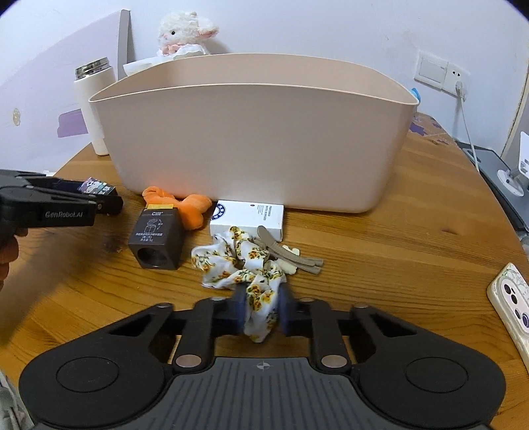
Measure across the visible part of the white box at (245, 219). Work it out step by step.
True size ≈ 5.8 cm
Edge pixels: (212, 217), (282, 223)
Size in the image = sqrt((282 - 212)^2 + (223 - 217)^2) = 70 px
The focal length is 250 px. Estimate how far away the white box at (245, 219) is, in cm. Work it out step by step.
Distance = focal length * true size / size in the image = 250 * 5.8 / 70 = 20.7 cm
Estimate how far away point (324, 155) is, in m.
0.168
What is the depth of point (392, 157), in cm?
16.8
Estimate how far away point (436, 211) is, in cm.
23.3
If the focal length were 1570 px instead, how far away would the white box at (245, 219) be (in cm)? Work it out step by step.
Distance = focal length * true size / size in the image = 1570 * 5.8 / 70 = 130.1 cm
